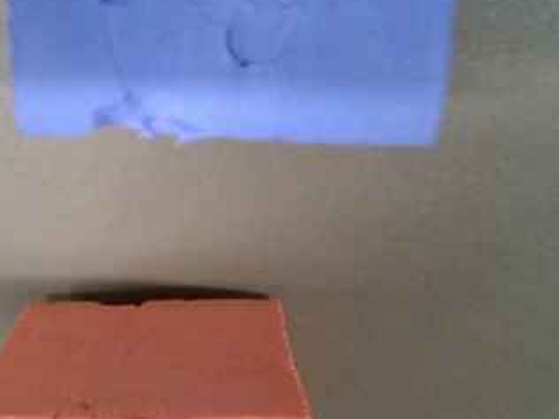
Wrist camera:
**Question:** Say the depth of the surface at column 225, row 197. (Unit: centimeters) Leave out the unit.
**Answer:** 16.6

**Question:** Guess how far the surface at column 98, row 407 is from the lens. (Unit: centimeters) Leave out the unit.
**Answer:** 12.4

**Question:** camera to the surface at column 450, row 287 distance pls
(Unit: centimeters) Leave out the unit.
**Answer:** 18.0

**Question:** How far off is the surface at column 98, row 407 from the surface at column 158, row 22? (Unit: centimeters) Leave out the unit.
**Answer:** 7.2

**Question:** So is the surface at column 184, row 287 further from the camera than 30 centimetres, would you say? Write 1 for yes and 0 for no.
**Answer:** 0

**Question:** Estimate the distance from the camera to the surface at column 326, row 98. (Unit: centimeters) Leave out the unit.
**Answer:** 9.8

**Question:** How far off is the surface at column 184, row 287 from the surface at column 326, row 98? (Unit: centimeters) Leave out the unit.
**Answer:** 9.0

